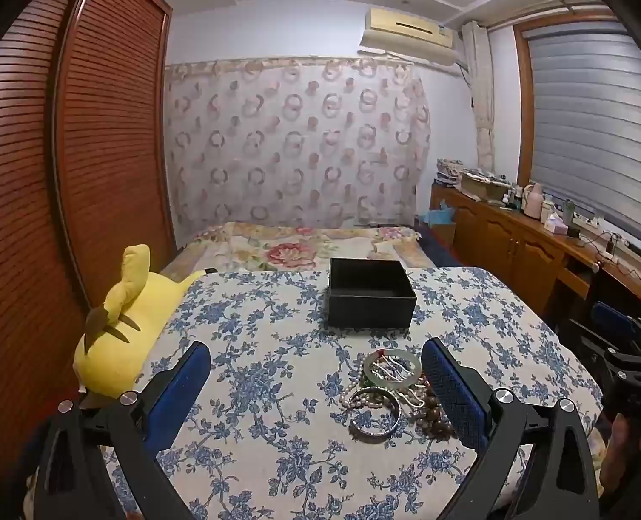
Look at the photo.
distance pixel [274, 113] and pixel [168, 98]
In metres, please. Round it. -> ~1.0 m
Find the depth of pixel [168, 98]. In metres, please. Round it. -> ~1.7 m
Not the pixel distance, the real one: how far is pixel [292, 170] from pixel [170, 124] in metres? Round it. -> ~1.2 m
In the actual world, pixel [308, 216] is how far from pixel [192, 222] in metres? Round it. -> ~1.1 m
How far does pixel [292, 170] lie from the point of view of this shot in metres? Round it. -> ~2.1 m
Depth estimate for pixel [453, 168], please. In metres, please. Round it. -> ~2.0 m
